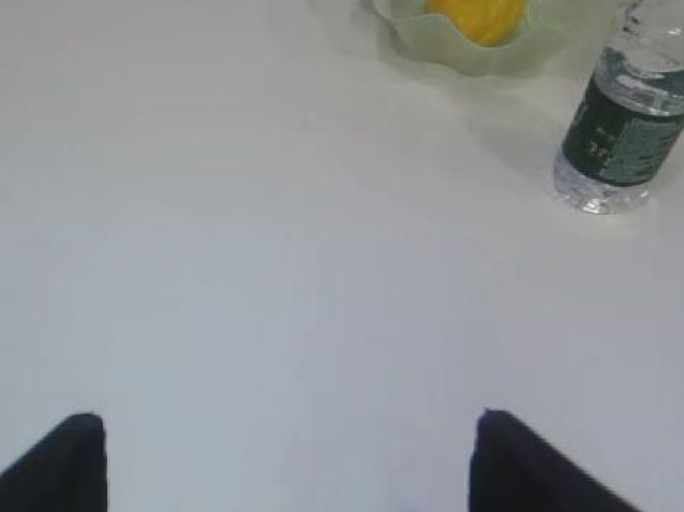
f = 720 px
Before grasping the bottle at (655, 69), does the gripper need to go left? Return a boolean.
false

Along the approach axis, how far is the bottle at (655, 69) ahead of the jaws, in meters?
0.301

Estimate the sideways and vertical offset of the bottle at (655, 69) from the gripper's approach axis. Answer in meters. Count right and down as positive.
0.196, -0.037

